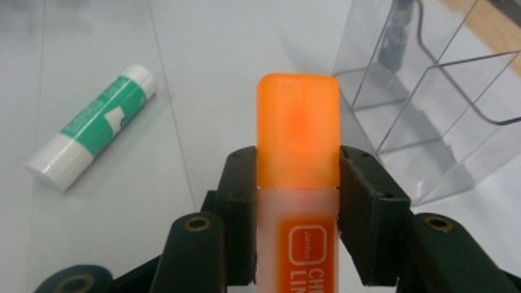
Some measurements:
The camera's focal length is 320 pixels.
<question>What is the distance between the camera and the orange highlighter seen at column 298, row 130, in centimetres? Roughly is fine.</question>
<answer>10 cm</answer>
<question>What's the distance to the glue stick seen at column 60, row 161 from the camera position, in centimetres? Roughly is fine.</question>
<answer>18 cm</answer>
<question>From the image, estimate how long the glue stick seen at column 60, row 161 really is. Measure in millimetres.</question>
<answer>96 mm</answer>
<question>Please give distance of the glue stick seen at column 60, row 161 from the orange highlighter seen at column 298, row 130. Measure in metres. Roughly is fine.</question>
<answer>0.15 m</answer>
